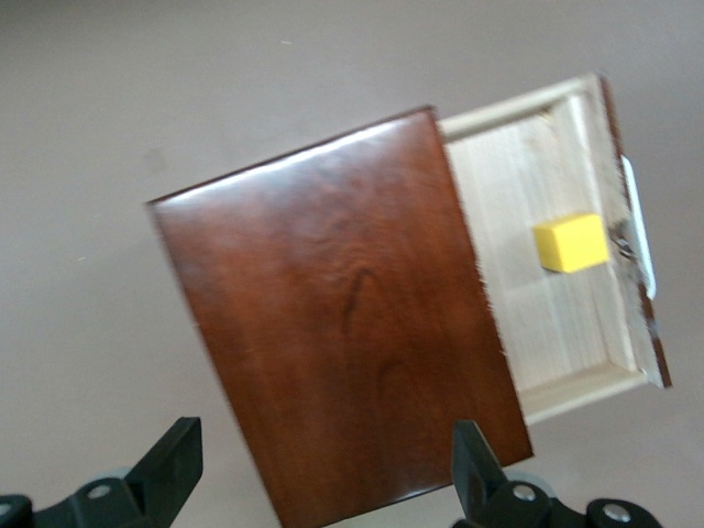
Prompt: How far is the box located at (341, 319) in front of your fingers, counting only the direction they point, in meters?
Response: 0.215 m.

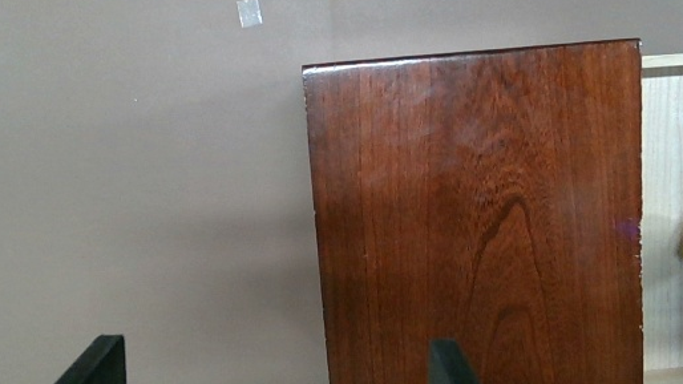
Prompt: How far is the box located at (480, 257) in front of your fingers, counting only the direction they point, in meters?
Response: 0.235 m.

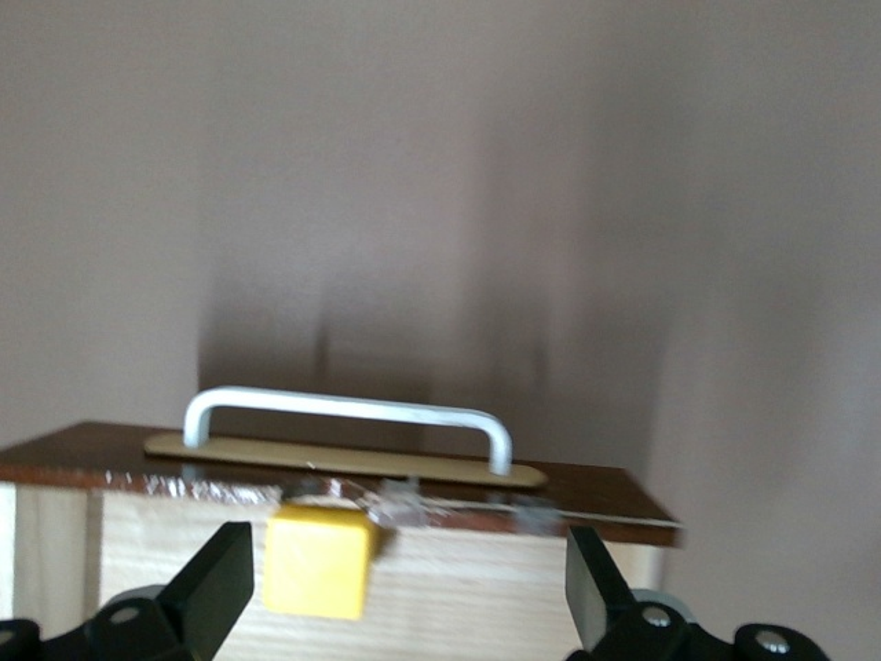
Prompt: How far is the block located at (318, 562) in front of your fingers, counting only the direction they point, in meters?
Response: 0.096 m.

